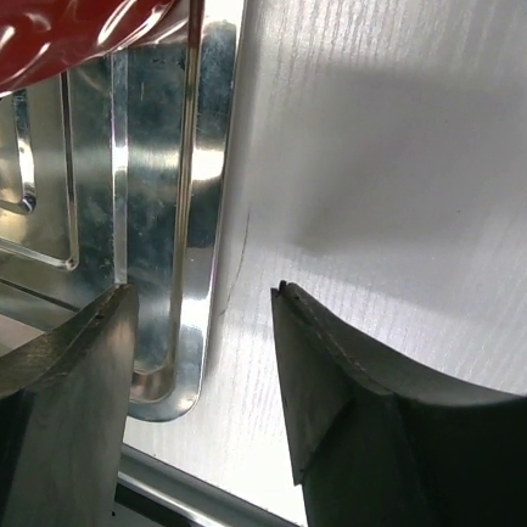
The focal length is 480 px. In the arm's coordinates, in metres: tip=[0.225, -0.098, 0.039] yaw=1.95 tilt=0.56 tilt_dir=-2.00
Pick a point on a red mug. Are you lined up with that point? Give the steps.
Red mug: pixel (0, 4)
Where the gripper would land: (232, 260)
Error right in the picture ~ -0.004 m
Error up in the picture ~ 0.084 m
Picture right, in the arm's axes = (cos(yaw), sin(yaw)) = (cos(1.95), sin(1.95)) = (-0.370, 0.929)
Picture up, in the arm's axes = (-sin(yaw), cos(yaw)) = (-0.929, -0.370)
Move = error right * picture right + error up * picture up = -0.004 * (-0.370, 0.929) + 0.084 * (-0.929, -0.370) = (-0.077, -0.035) m
Target = tip + move = (0.225, -0.098) + (-0.077, -0.035) = (0.148, -0.133) m
Length of the move = sqrt((-0.077)**2 + (-0.035)**2) = 0.085 m
Lined up (within 0.02 m)? 0.085 >= 0.02, so no
